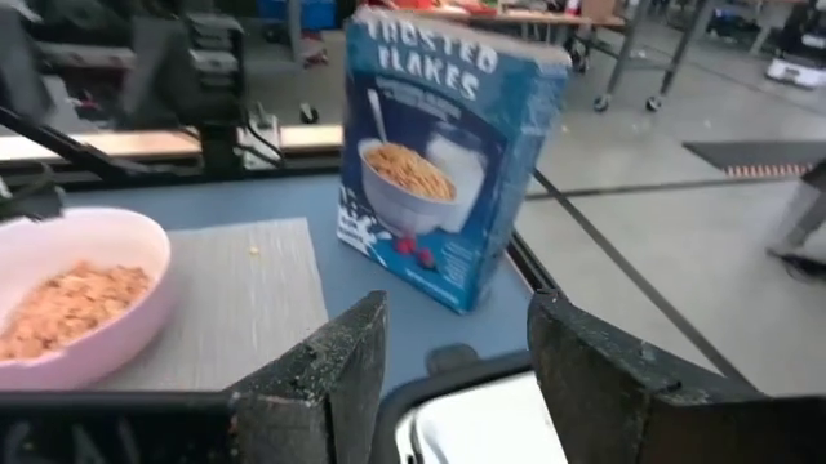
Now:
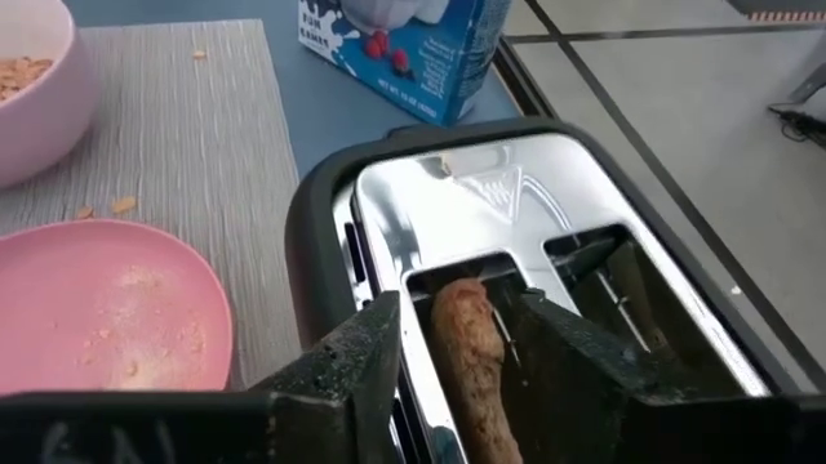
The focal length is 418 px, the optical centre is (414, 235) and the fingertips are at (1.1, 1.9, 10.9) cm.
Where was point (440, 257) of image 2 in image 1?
out of view
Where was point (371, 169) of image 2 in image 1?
[423, 410]
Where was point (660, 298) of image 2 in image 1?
out of view
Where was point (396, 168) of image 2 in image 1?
[440, 406]
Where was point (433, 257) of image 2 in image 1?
out of view
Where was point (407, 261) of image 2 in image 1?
out of view
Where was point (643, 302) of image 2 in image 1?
out of view
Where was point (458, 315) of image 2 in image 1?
out of view
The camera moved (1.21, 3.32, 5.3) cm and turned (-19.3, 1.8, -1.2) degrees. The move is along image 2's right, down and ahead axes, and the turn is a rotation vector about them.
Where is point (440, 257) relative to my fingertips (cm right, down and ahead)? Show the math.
In image 1: out of view, so can't triangulate
Depth ≈ 12.7 cm
Right of the camera = (x - centre x) * depth / focal length = (440 - 414) * 12.7 / 418 = 0.8 cm
Down from the camera = (y - centre y) * depth / focal length = (257 - 235) * 12.7 / 418 = 0.7 cm
Offset = (right, down, depth) - fingertips = (0.8, 0.7, 12.7) - (1.1, 1.9, 10.9) = (-0.3, -1.2, 1.8) cm
Between the fingers? no
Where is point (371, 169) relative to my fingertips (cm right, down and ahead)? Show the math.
In image 1: (423, 410)
Lens distortion: small
Without the rotation = (423, 410) rotated by (19.3, -1.8, 1.2) degrees = (408, 260)
Disparity in y = 260 - 169 = 91 px
Pixels from centre = 260 - 235 = 25 px
Depth = (focal length * move down - pixels from centre * move ahead) / disparity = (418 * 3.32 - 25 * 5.3) / 91 = (1387.76 - 132.5) / 91 = 1255.26 / 91 = 13.8 cm
Right of the camera = (x - centre x) * depth / focal length = (371 - 414) * 13.8 / 418 = -1.4 cm
Down from the camera = (y - centre y) * depth / focal length = (169 - 235) * 13.8 / 418 = -2.2 cm
Offset = (right, down, depth) - fingertips = (-1.4, -2.2, 13.8) - (1.1, 1.9, 10.9) = (-2.5, -4.1, 2.9) cm
Between the fingers? no
